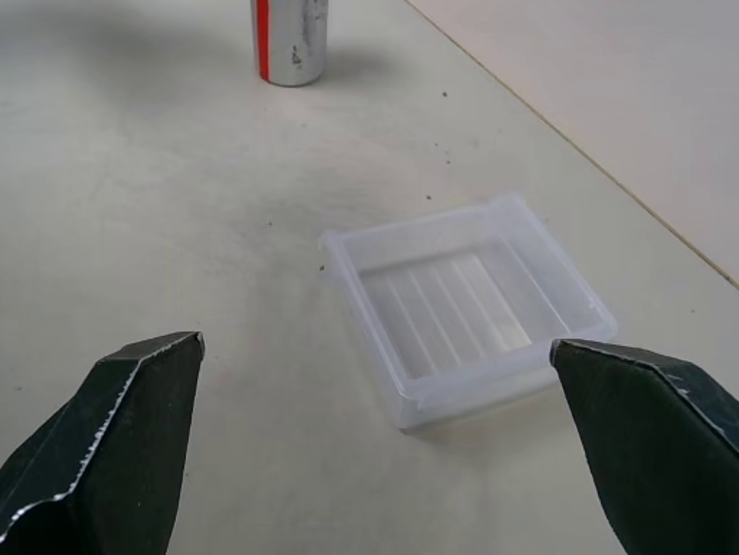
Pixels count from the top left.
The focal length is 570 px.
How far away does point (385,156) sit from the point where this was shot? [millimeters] 364 mm.
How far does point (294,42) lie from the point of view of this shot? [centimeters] That's 37.4 cm.
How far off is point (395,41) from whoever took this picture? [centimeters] Approximately 45.9 cm.
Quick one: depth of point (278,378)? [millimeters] Around 253 mm.
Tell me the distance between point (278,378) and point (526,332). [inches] Roughly 4.8 in.
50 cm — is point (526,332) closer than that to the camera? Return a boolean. True
